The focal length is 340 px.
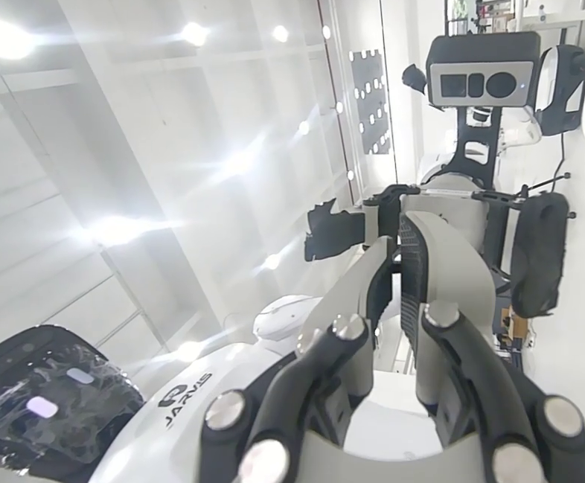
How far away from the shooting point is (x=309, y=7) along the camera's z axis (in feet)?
20.801

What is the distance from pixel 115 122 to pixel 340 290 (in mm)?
4134

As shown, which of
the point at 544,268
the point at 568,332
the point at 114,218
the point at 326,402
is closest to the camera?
the point at 326,402

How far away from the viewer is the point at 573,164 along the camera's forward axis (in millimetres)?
2129

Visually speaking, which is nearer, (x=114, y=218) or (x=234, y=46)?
(x=114, y=218)

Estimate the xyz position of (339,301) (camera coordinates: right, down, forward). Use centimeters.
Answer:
(1.7, 2.0, 11.2)

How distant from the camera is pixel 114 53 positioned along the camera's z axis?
3.790 meters

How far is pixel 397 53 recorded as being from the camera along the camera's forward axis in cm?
626.8

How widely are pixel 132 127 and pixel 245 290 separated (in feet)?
8.470

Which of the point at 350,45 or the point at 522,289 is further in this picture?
the point at 350,45

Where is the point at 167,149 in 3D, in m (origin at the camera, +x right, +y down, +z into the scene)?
(-1.279, -1.027, 4.249)

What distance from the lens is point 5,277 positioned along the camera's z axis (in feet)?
10.492

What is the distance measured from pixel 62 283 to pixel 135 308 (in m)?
0.766

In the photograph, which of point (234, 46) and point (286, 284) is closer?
point (234, 46)

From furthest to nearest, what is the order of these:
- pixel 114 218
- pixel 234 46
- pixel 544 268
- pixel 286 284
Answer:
1. pixel 286 284
2. pixel 234 46
3. pixel 114 218
4. pixel 544 268

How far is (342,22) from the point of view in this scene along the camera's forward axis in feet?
21.722

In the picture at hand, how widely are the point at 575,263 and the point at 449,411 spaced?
112.84 inches

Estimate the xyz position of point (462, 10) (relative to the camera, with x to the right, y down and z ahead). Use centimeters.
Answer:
(306.9, -426.2, 536.2)

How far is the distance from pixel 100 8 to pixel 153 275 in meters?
2.662

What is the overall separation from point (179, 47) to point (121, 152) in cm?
146.5

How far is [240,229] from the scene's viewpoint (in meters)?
5.310

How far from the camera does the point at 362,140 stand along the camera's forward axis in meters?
7.403

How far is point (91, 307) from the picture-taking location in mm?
3804
